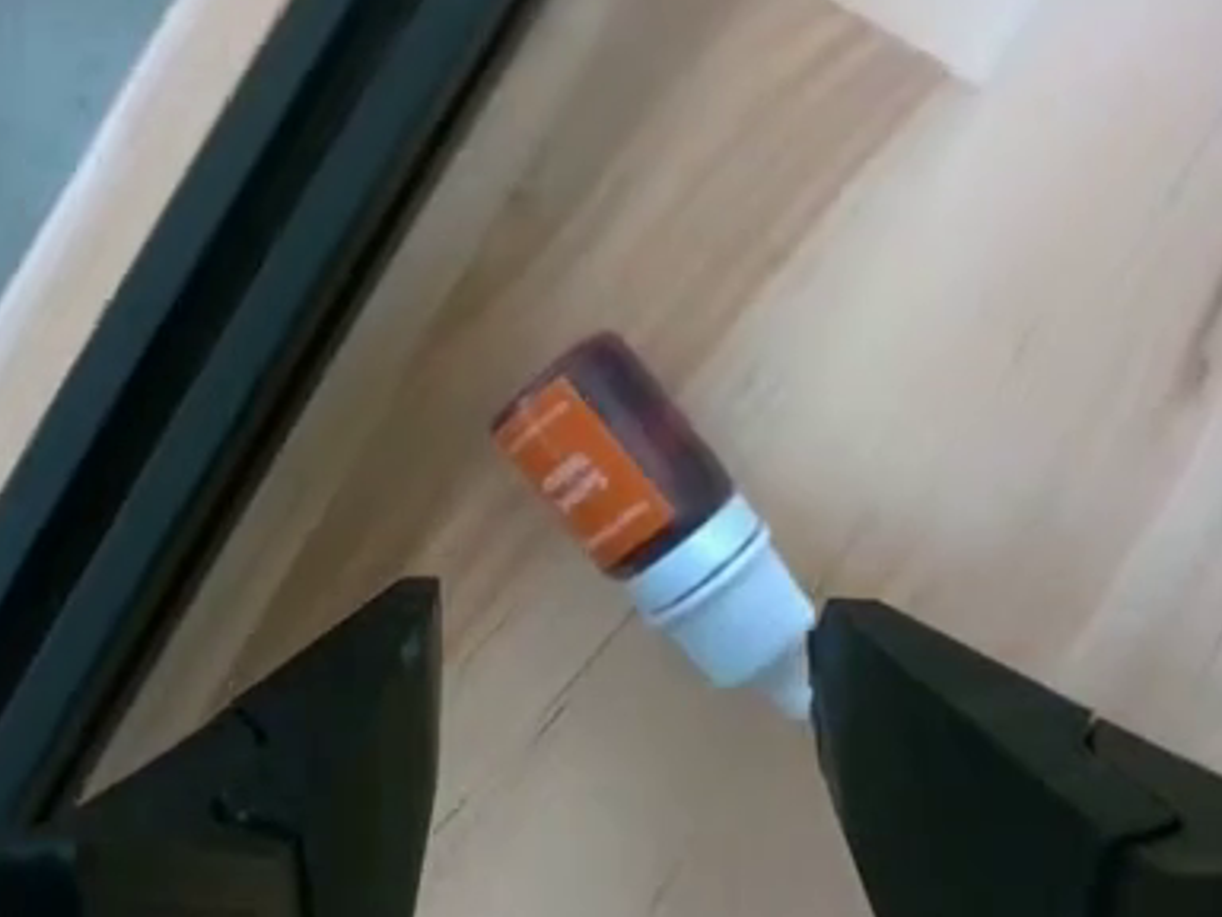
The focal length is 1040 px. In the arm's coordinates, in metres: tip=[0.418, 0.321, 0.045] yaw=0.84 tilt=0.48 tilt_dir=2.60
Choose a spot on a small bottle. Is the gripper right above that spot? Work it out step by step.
Small bottle: at (593, 434)
Spot straight below the gripper: (639, 626)
Offset right in the picture ≈ -0.005 m
Offset up in the picture ≈ 0.021 m
Picture right, in the arm's axes = (cos(yaw), sin(yaw)) = (cos(0.84), sin(0.84)) = (0.667, 0.745)
Picture up, in the arm's axes = (-sin(yaw), cos(yaw)) = (-0.745, 0.667)
Move = offset right × picture right + offset up × picture up = -0.005 × (0.667, 0.745) + 0.021 × (-0.745, 0.667) = (-0.019, 0.010) m
Goal = tip + move = (0.418, 0.321) + (-0.019, 0.010) = (0.399, 0.331) m
Distance to move = √((-0.019)² + 0.010²) = 0.021 m
Lined up (within 0.02 m)? 0.021 ≥ 0.02, so no
